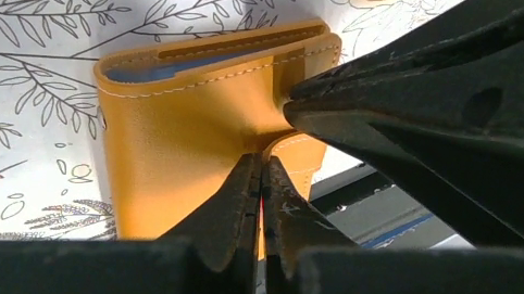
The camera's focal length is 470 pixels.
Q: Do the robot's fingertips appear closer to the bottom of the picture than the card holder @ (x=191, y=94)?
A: yes
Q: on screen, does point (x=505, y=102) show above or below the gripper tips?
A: above
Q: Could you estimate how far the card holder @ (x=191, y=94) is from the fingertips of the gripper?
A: 3.7 centimeters
